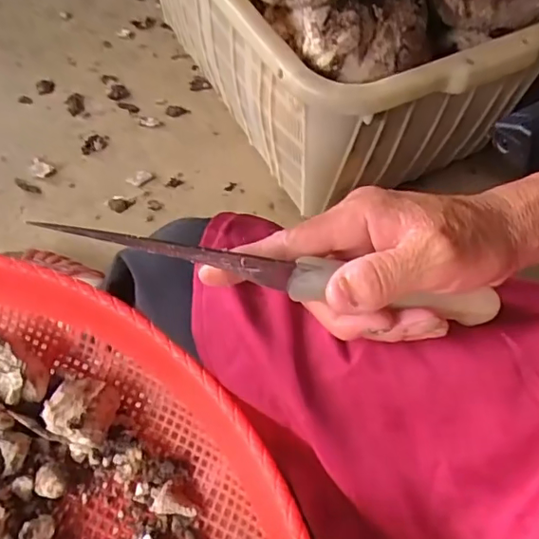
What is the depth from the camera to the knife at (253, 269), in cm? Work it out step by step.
Edge pixels: (32, 224), (494, 290)
Real span across the view ≈ 21.0 cm
Apparent span = √((494 - 32)² + (290 - 224)²) = 467 px
Focal length ≈ 550 px
Distance from the camera = focal length · real span / apparent span = 550 · 21.0 / 467 = 24.7 cm
